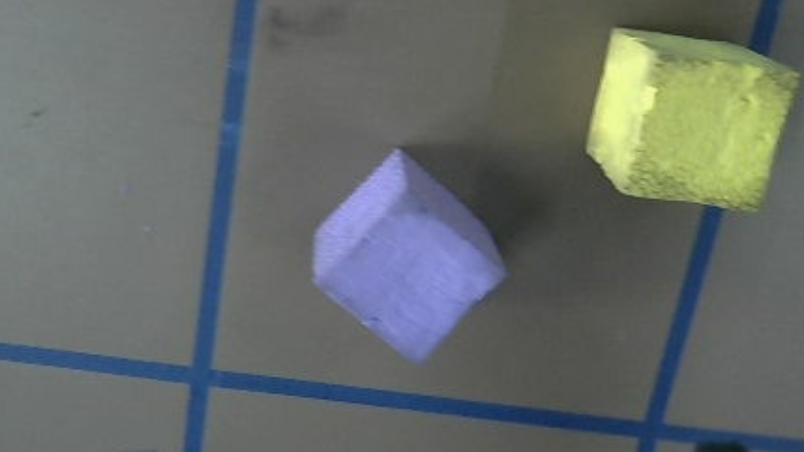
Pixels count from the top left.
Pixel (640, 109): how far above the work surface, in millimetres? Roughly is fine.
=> It's 57 mm up.
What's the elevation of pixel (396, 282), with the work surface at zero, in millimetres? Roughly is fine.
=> Its height is 59 mm.
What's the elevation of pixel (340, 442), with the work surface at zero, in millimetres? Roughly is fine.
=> It's 0 mm up.
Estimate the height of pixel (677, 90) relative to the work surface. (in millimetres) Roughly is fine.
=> Its height is 62 mm.
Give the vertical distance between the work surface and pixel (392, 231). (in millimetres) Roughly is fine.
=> Its height is 59 mm.
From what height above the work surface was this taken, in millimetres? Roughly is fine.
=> The camera is at 400 mm.
